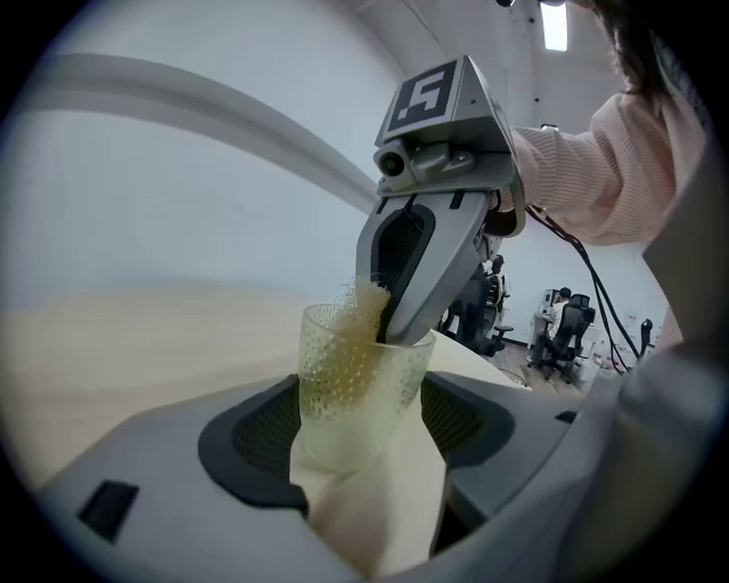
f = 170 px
Based on this photo, what's the distance between point (345,387) and point (263,367)? Use inches. Tell me briefly.
=> My estimate is 6 inches.
camera to point (345,387) distance pls
Use inches. Tell me briefly.
=> That's 3 inches.
How far off is point (227,196) from whoever took this picture? Use inches. Tell me briefly.
=> 20 inches, roughly.
what is distance of point (263,367) to the camera
Use inches. Tell me briefly.
=> Close to 7 inches.
What is the depth value of point (398,262)? Use inches. Tell me briefly.
=> 6 inches, roughly.
Would point (247,281) be farther from the viewpoint than point (367,169)?
=> No
